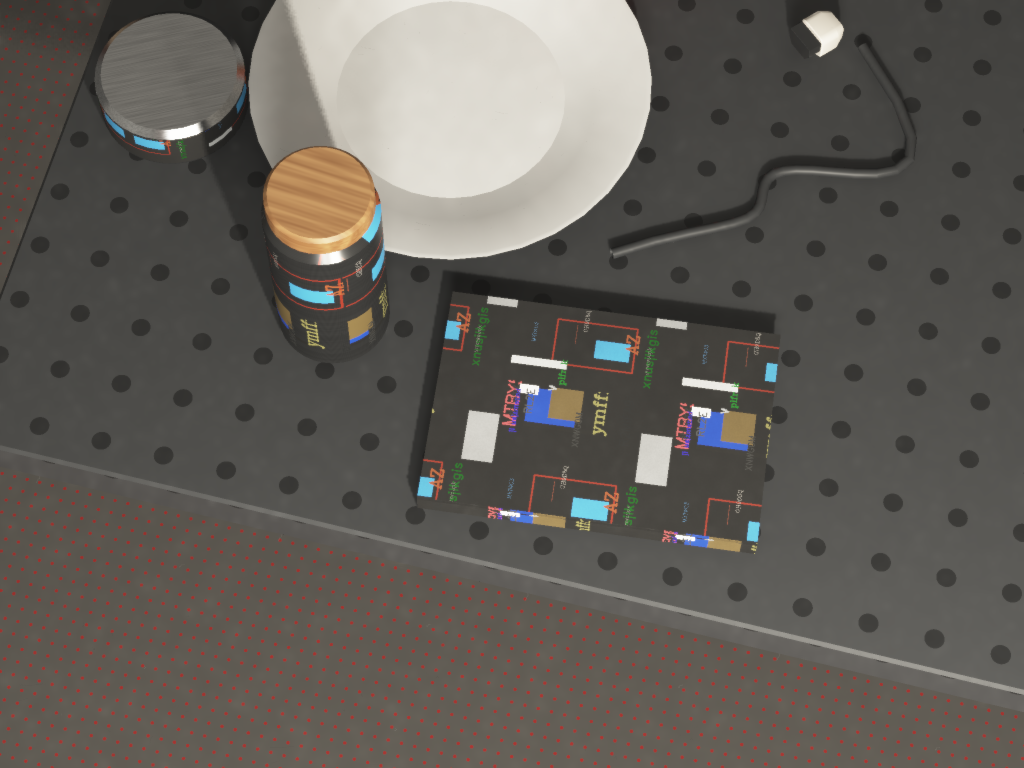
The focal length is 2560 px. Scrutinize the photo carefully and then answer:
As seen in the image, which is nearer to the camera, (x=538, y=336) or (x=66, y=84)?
(x=538, y=336)

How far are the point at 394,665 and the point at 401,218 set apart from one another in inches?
26.49

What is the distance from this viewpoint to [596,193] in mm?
1431

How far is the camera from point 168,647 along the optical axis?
6.671ft

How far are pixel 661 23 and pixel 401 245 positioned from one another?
0.22m

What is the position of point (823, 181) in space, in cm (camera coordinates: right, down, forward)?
(17.8, -11.5, 146.0)

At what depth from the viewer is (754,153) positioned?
1.47 m

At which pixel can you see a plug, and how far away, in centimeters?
(816, 34), 148.0 centimeters

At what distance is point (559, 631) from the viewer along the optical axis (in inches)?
80.35

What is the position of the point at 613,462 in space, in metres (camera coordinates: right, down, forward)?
(0.054, 0.042, 1.372)

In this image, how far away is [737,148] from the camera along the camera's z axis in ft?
4.82

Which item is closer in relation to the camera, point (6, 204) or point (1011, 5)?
point (1011, 5)

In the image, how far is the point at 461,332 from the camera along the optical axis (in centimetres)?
140.4

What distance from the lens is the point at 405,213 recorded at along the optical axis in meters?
1.44

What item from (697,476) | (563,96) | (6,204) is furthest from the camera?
(6,204)

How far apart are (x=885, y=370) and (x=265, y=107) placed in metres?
0.38

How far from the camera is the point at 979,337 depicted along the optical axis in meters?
1.42

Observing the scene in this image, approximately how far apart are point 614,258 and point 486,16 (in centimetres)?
17.4
